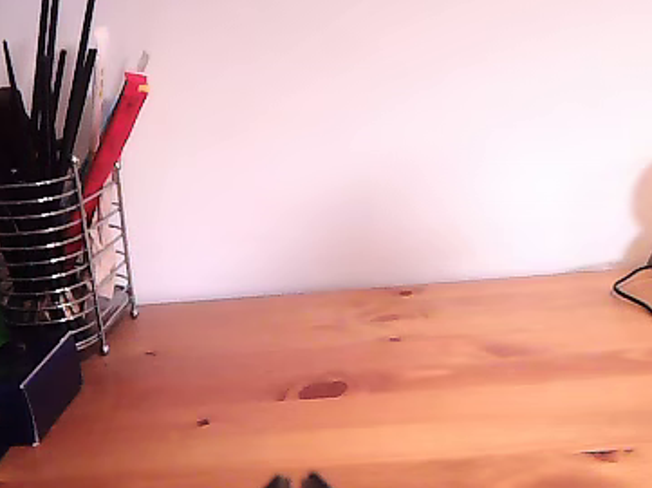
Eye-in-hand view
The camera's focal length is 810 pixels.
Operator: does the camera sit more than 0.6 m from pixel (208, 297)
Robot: yes
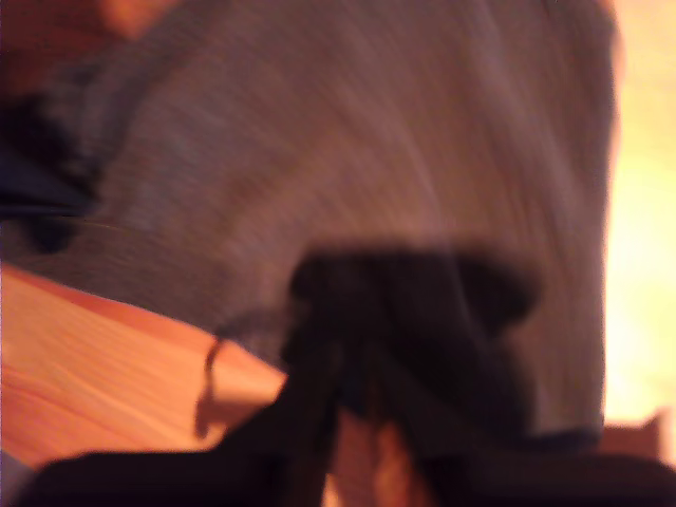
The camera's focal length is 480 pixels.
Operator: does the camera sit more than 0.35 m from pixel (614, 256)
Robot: no
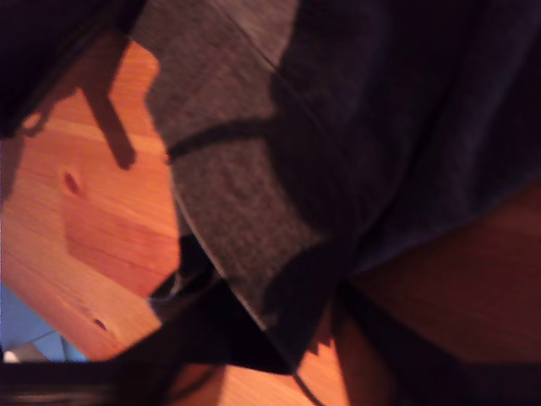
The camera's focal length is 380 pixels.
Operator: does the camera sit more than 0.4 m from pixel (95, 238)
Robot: no
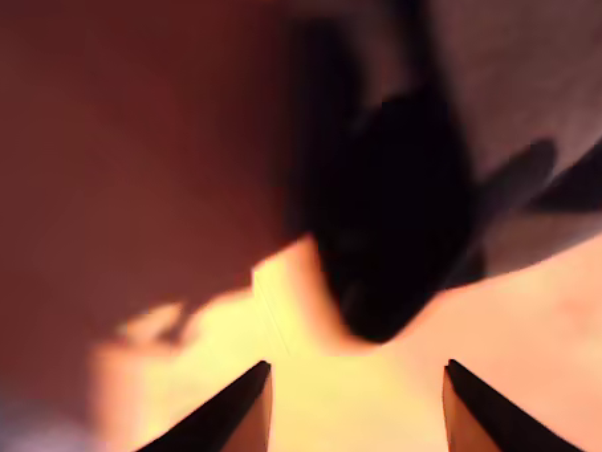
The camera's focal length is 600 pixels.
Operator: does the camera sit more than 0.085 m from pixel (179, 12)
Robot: yes
